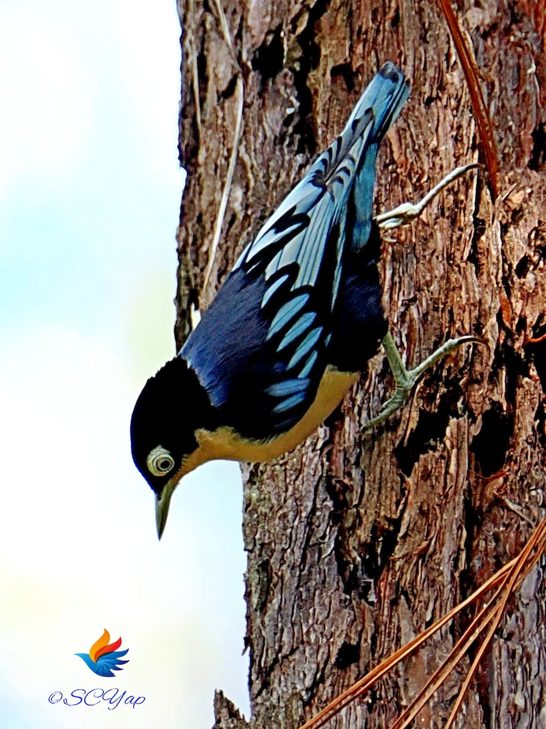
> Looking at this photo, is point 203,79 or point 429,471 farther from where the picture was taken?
Point 203,79
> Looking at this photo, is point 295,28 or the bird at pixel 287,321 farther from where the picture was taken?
Point 295,28
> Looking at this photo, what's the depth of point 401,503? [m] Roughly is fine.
~0.31 m
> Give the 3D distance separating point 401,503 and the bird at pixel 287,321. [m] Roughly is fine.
~0.06 m
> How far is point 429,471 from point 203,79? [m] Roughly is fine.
~0.13 m
